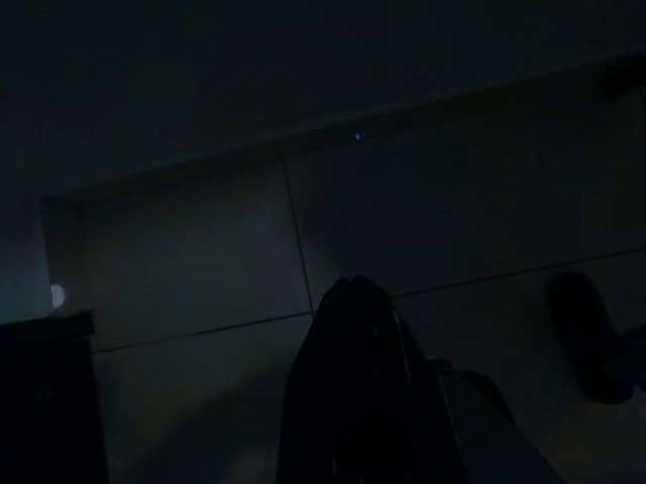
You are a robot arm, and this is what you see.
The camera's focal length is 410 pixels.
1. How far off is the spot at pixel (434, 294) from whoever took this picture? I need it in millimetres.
641
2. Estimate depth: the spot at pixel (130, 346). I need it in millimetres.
705
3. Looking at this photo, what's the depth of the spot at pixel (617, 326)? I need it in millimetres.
607
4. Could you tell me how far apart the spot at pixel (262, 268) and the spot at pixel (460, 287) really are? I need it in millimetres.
323
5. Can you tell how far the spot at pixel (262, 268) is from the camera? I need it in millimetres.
683
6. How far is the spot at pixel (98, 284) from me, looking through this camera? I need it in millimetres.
722
